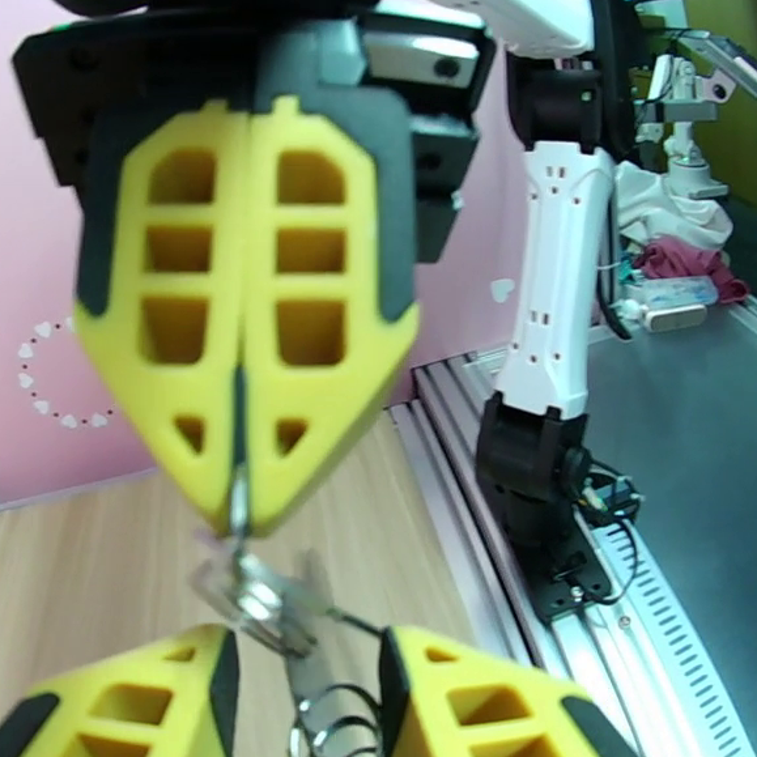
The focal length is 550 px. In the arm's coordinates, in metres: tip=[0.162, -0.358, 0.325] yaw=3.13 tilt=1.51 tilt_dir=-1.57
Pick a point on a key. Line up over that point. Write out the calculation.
Key: pixel (263, 596)
Spot straight below the gripper: (320, 646)
Error right in the picture ≈ -0.003 m
Error up in the picture ≈ -0.003 m
Picture right, in the arm's axes = (cos(yaw), sin(yaw)) = (cos(3.13), sin(3.13)) = (-1.000, 0.012)
Picture up, in the arm's axes = (-sin(yaw), cos(yaw)) = (-0.012, -1.000)
Move = error right × picture right + error up × picture up = -0.003 × (-1.000, 0.012) + (-0.003) × (-0.012, -1.000) = (0.003, 0.003) m
Goal = tip + move = (0.162, -0.358) + (0.003, 0.003) = (0.165, -0.355) m
Length of the move = √(0.003² + 0.003²) = 0.004 m
Lined up to begin with (within 0.02 m)? 0.004 < 0.02, so yes
